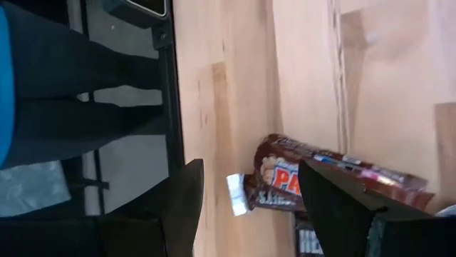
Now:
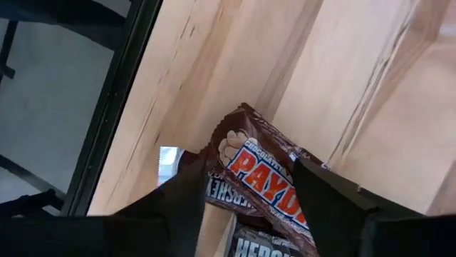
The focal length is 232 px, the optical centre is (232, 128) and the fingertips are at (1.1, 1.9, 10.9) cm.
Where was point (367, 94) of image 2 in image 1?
[340, 106]
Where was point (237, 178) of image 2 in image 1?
[282, 189]
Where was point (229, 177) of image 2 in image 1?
[277, 191]
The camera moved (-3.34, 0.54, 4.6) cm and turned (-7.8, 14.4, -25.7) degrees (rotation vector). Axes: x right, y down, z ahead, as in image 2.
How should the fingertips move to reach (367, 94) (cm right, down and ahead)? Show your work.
Match in image 1: (340, 106)
Lens distortion: small
Corrected for the turn = (340, 106) rotated by (7.8, -14.4, 25.7) degrees = (283, 111)
Shift in x = 283 - 367 = -84 px
Pixels from centre = 283 - 232 = 51 px
Depth = (focal length * move right - pixels from centre * move ahead) / shift = (232 * (-3.34) - 51 * 4.6) / (-84) = (-774.88 - 234.6) / (-84) = -1009.48 / (-84) = 12.0 cm
Right of the camera = (x - centre x) * depth / focal length = (367 - 232) * 12.0 / 232 = 7.0 cm
Down from the camera = (y - centre y) * depth / focal length = (94 - 128) * 12.0 / 232 = -1.8 cm
From the fingertips = (right, down, depth) - fingertips = (7.0, -1.8, 12.0) - (1.1, 1.9, 10.9) = (5.9, -3.7, 1.1) cm
Would the fingertips close on that exact spot? no
